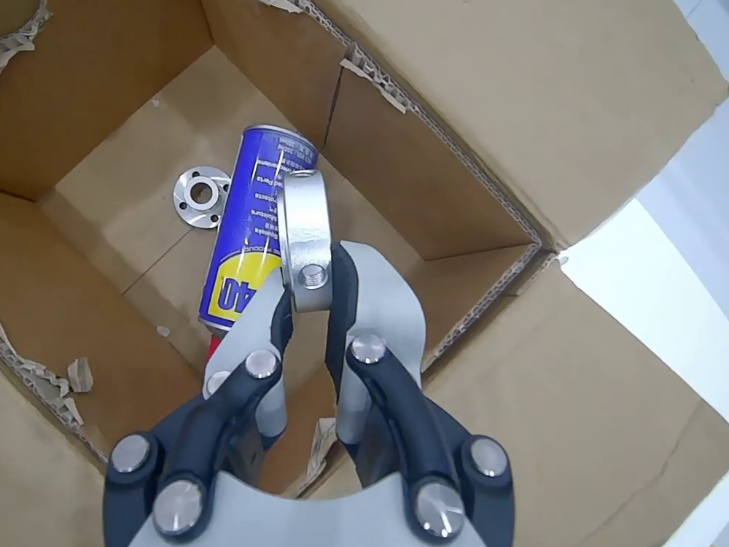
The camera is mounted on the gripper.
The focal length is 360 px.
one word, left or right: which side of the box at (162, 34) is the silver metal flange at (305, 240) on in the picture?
right
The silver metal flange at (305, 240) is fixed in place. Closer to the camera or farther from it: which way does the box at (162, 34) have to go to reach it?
closer
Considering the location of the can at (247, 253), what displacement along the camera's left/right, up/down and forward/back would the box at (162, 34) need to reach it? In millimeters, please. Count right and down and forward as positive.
+72, +172, -14
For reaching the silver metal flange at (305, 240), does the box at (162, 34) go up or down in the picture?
down
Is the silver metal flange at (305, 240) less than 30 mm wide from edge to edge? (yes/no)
yes
